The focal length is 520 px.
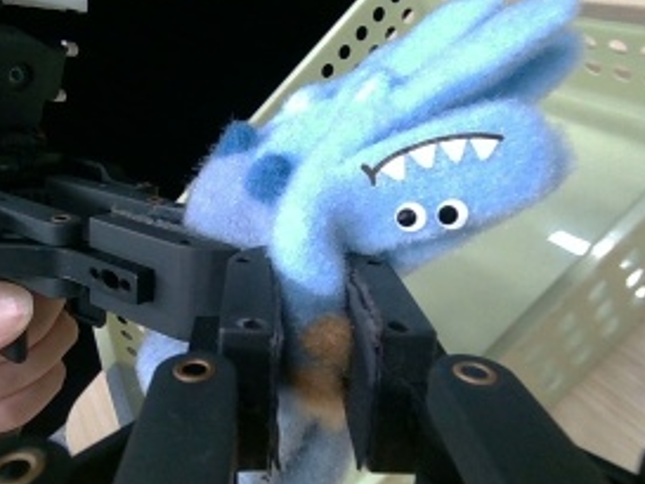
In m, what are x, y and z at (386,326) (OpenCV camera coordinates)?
(0.008, 0.011, 0.069)

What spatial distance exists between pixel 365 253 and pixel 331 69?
250 mm

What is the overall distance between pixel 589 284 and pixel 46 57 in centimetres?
20.0

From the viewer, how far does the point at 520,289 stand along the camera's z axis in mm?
256

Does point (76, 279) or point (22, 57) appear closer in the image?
point (76, 279)

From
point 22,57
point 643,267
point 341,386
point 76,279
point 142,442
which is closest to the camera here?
point 142,442

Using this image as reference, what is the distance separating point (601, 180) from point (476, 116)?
0.207m

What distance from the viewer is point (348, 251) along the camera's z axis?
94mm

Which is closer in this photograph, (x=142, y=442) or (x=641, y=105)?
(x=142, y=442)

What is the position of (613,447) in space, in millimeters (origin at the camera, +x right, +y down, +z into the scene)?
(108, 78, 208)

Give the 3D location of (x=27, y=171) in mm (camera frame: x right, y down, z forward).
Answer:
(-100, -24, 163)

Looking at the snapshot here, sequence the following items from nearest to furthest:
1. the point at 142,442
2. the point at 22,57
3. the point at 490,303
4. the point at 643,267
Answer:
the point at 142,442
the point at 22,57
the point at 643,267
the point at 490,303

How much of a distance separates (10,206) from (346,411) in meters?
0.101

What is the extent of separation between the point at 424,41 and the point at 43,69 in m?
0.142

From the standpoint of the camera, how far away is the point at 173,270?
0.381 feet

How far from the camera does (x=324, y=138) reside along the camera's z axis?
97 millimetres

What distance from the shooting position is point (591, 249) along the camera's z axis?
0.537 feet

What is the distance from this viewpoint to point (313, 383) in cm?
8.5

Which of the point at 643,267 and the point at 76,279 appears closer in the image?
the point at 76,279

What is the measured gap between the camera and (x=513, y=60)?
9.1 cm

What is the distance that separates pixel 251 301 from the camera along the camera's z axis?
3.07 inches

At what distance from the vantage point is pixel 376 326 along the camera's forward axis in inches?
2.77
